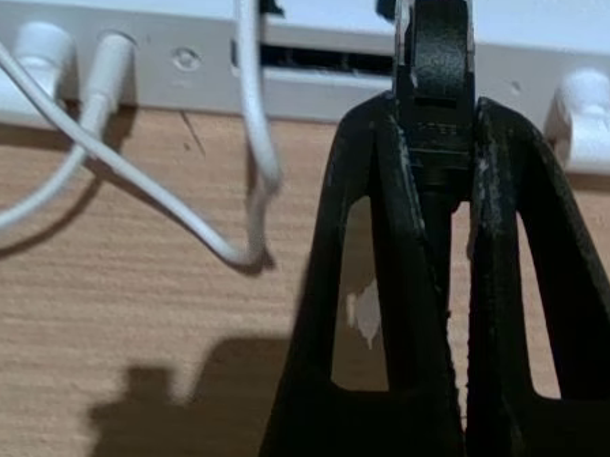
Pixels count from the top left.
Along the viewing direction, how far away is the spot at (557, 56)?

About 20.7 cm from the camera.

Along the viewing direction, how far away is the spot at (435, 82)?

About 11.7 cm from the camera.

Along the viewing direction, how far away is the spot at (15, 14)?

About 20.6 cm from the camera.

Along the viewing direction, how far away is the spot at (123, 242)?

About 20.8 cm from the camera.

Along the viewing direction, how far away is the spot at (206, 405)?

About 18.4 cm from the camera.

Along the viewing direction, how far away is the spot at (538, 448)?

About 7.3 cm from the camera.

